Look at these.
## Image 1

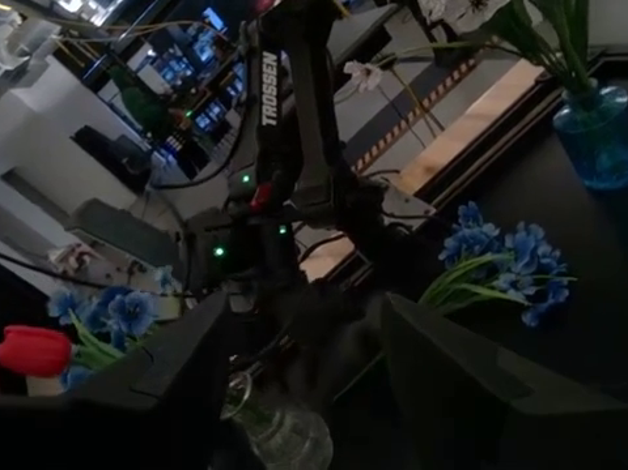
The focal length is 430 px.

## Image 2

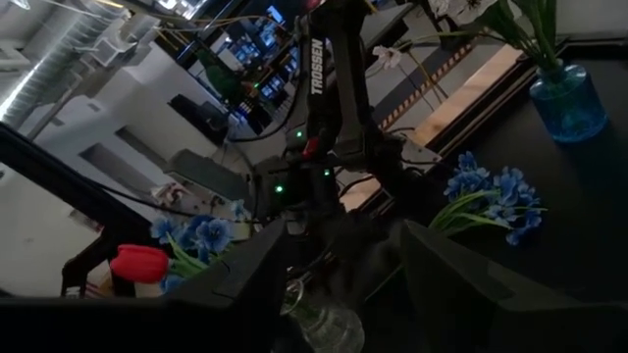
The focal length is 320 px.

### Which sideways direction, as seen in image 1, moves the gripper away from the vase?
left

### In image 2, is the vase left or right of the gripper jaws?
right

